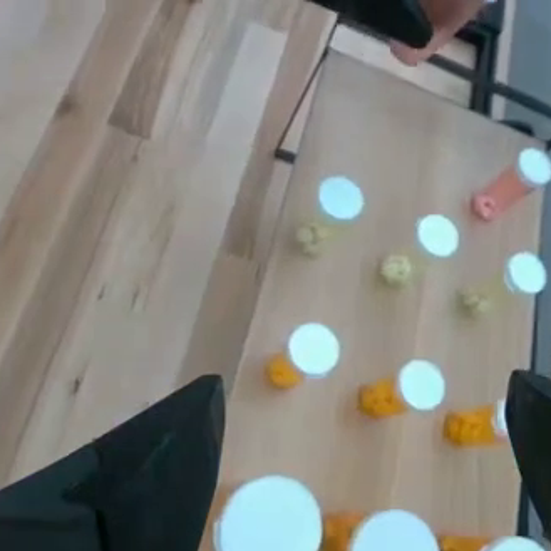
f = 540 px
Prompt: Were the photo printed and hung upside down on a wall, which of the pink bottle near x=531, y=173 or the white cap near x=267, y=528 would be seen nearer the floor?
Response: The pink bottle.

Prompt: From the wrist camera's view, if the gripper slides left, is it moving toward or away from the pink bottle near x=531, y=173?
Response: Away from.

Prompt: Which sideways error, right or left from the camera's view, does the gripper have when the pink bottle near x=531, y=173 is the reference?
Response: Left.

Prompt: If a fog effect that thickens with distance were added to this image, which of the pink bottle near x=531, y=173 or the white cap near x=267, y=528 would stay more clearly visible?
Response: The white cap.

